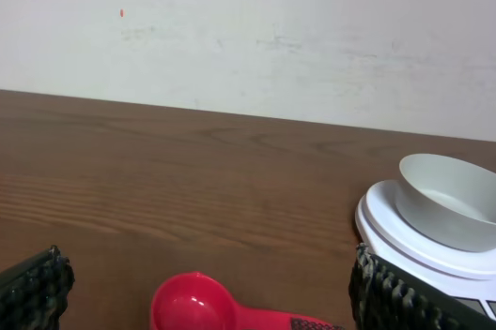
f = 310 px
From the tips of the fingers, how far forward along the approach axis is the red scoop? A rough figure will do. 0.10 metres.
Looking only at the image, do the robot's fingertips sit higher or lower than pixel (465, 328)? Higher.
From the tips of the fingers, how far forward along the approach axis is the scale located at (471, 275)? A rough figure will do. 0.13 metres.
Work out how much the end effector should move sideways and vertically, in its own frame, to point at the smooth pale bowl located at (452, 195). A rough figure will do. 0.27 metres to the right, then 0.11 metres down.
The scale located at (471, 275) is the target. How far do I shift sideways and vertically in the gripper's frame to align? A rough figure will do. 0.24 metres to the right, then 0.14 metres down.
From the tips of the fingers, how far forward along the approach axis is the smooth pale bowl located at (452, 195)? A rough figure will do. 0.22 metres.
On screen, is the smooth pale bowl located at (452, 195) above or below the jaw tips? Above.
